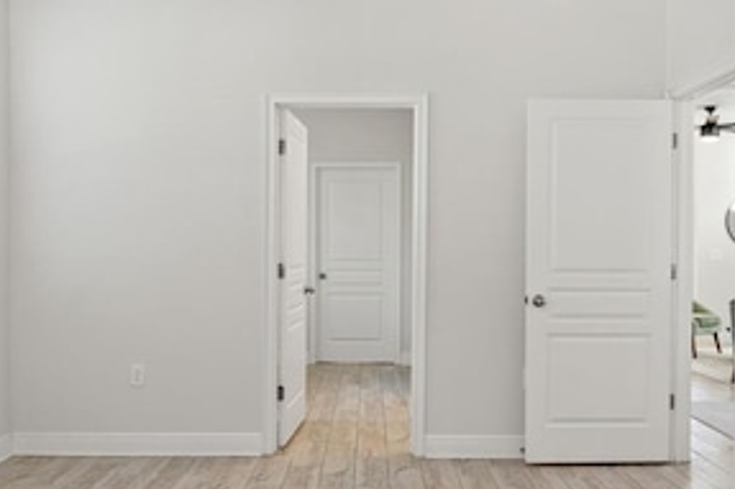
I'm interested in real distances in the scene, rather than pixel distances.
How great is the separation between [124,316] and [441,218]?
188 centimetres

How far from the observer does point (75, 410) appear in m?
4.39

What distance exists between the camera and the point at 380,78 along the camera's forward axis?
14.4ft

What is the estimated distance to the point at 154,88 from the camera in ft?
14.4

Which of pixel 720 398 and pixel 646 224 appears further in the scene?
pixel 720 398

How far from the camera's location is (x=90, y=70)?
439 cm

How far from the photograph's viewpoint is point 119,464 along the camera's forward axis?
418cm

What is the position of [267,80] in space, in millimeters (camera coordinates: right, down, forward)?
(-568, -926, 4404)

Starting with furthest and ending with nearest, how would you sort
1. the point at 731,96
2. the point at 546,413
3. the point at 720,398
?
the point at 731,96 > the point at 720,398 > the point at 546,413

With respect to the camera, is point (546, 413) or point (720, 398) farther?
point (720, 398)

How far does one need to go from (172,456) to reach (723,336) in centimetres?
706

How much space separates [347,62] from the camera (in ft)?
14.4

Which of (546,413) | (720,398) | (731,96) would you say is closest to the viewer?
(546,413)

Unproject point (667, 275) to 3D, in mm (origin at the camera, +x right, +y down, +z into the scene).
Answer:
(1642, 171, 4281)

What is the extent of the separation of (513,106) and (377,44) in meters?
0.84

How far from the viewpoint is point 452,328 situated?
4382 millimetres

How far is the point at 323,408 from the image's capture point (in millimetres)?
5767

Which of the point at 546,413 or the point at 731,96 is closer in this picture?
the point at 546,413

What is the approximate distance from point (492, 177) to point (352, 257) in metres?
4.00

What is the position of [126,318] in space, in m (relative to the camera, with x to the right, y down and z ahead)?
(-1.37, 0.42, 4.39)

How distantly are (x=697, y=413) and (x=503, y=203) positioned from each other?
2.39m

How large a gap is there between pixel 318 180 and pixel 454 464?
180 inches

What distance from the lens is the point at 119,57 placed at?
4.39 m
